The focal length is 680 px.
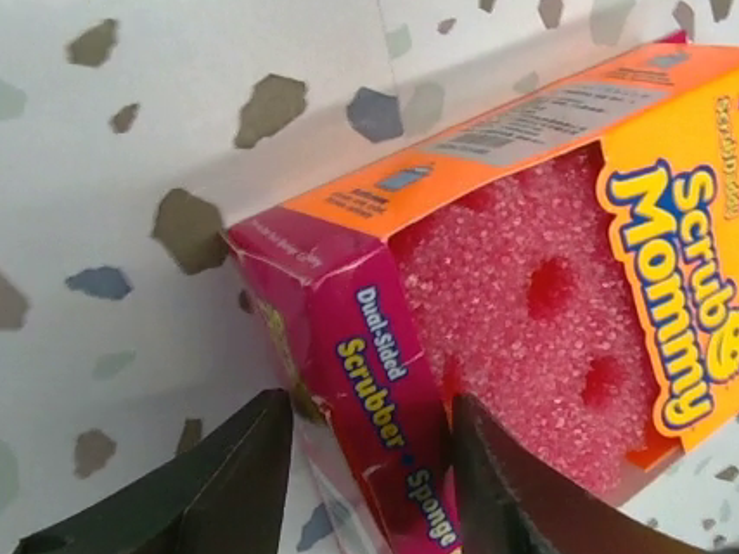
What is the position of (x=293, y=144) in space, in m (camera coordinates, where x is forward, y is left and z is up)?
(0.150, 0.017, 0.029)

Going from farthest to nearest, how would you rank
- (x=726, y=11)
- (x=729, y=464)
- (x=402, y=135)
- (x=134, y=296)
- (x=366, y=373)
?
(x=729, y=464)
(x=726, y=11)
(x=402, y=135)
(x=134, y=296)
(x=366, y=373)

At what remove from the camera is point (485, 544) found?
3.28 inches

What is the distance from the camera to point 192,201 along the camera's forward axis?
14.3 centimetres

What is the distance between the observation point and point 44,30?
4.79 inches

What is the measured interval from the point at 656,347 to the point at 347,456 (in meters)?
0.087

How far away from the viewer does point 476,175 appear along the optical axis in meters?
0.131

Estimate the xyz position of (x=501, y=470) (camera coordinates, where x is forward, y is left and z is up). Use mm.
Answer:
(96, -19, -28)

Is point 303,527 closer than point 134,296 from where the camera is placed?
No

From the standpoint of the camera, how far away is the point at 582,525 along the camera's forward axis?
7.5cm

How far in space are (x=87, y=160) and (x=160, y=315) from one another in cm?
3.5

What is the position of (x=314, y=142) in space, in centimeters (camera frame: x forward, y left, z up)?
(15.2, 1.2, 3.0)

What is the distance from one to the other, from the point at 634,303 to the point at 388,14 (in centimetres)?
8.8

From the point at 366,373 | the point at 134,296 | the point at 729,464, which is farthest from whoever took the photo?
the point at 729,464

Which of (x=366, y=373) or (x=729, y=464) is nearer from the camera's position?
(x=366, y=373)

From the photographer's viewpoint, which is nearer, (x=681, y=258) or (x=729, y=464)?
(x=681, y=258)

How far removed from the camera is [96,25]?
0.411 ft

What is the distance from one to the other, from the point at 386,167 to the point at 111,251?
6.1cm

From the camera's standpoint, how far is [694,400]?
17.9cm

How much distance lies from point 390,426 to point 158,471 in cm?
4.5

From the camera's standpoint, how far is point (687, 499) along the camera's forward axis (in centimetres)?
27.6

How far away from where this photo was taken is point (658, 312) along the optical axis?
0.162m

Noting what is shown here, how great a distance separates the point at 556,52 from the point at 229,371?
11.7 centimetres
